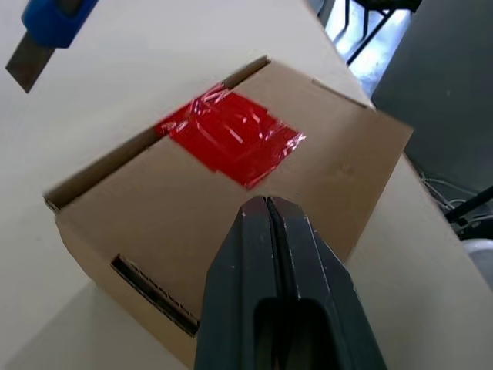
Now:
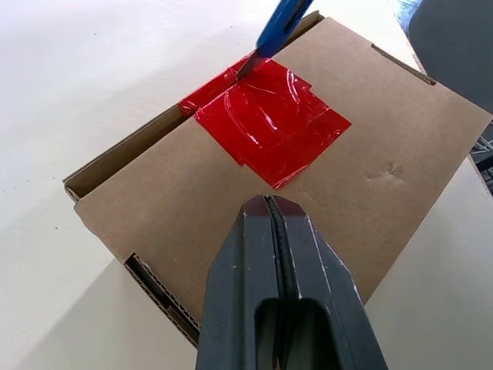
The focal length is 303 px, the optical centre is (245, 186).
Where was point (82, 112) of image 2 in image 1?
[67, 138]
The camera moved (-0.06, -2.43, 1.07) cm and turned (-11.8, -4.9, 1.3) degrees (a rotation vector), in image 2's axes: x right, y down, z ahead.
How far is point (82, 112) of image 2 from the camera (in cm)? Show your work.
In image 1: (67, 138)
Lens distortion: small
With the camera's turn undone = (67, 138) rotated by (11.8, 4.9, -1.3) degrees = (90, 79)
Shift in y = 79 - 112 = -33 px
Pixels from centre = 79 - 186 = -107 px
Depth = (focal length · move down - pixels from centre · move ahead) / shift = (303 · (-2.43) - (-107) · 1.07) / (-33) = (-736.29 - (-114.49)) / (-33) = -621.8 / (-33) = 18.8 cm
